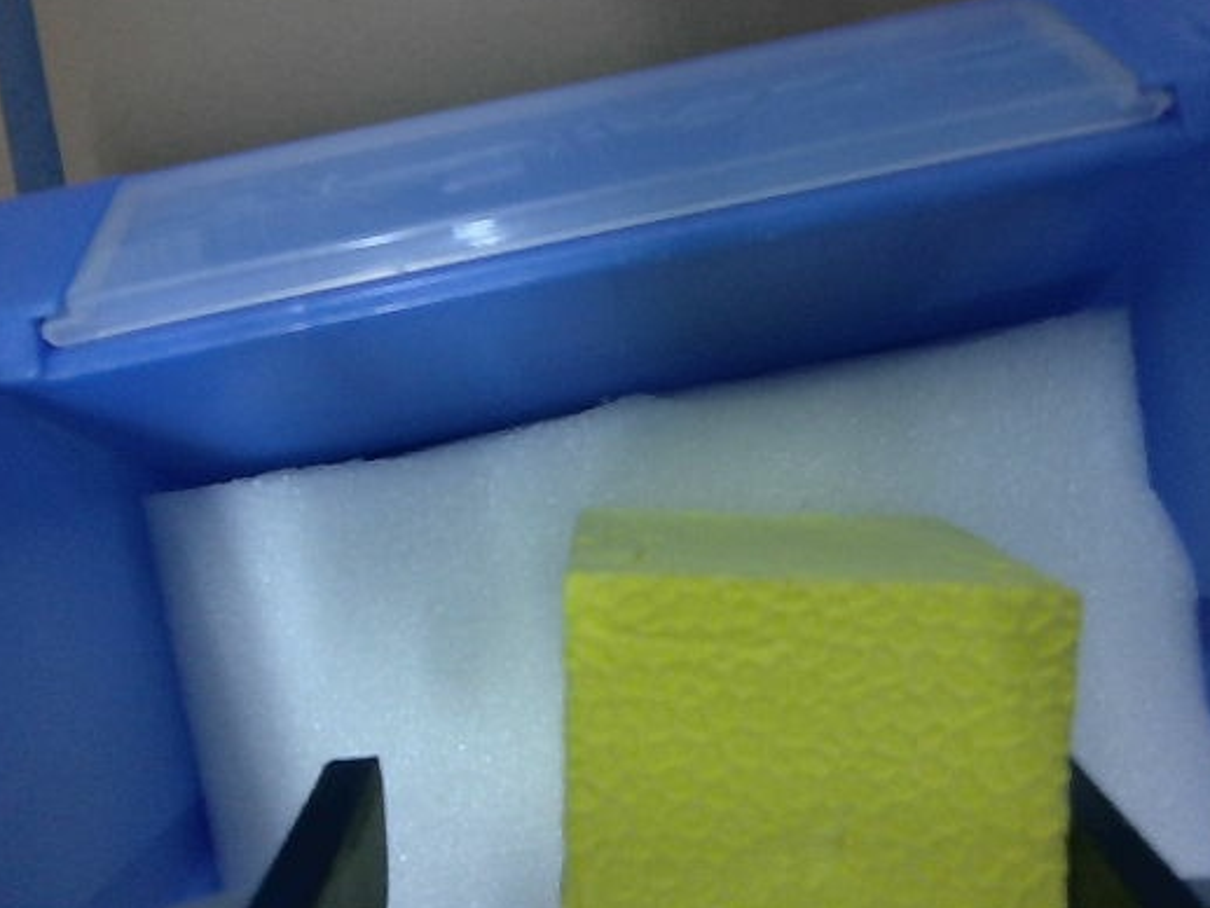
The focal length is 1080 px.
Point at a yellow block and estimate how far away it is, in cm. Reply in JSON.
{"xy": [820, 738], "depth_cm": 12.3}
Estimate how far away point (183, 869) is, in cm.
17.7
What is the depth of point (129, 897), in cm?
16.0
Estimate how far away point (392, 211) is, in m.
0.157
